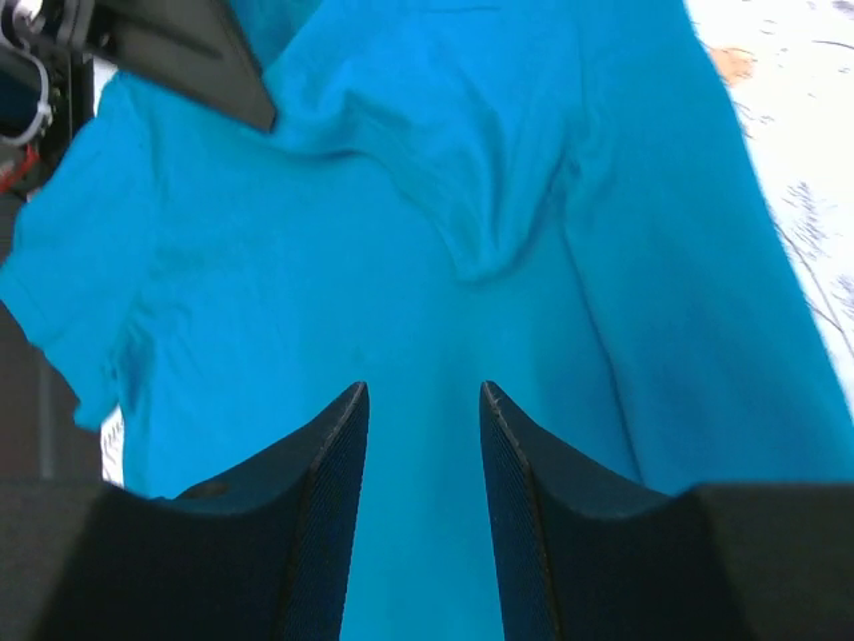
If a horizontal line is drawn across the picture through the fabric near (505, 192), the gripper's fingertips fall below it.
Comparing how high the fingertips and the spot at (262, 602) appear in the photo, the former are higher.
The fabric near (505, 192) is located 11.6 cm from the end effector's fingertips.
